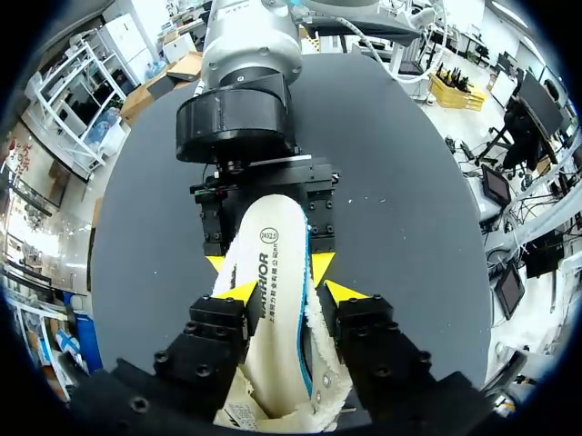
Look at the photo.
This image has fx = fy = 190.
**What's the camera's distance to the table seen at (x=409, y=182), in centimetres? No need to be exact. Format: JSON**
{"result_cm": 20}

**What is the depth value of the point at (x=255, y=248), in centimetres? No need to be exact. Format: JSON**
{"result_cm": 14}

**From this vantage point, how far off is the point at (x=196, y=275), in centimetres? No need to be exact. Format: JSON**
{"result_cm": 19}

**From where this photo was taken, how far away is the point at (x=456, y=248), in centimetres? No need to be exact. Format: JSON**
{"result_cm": 17}

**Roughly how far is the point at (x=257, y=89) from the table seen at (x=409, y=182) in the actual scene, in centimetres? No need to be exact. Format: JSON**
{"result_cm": 20}

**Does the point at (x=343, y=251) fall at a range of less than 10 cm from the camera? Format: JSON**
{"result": false}

